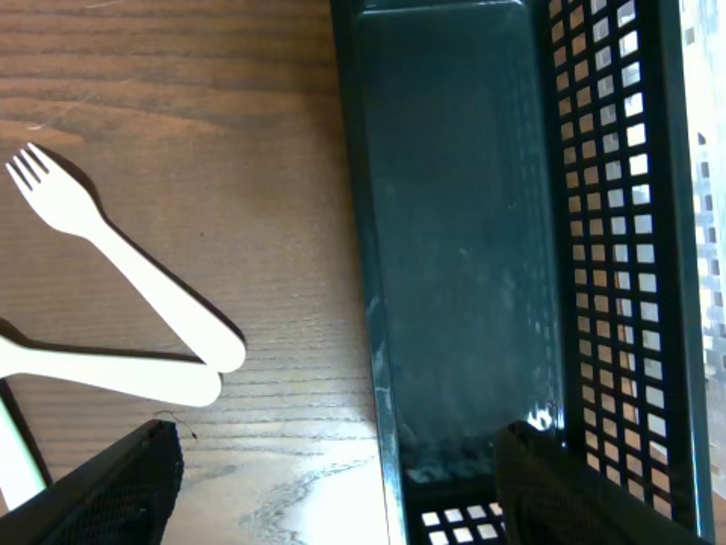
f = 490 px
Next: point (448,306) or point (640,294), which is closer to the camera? point (640,294)
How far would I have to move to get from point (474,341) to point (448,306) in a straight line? 1.0 inches
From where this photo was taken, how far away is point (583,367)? 10.5 inches
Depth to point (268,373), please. 10.4 inches
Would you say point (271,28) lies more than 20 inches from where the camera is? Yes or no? no
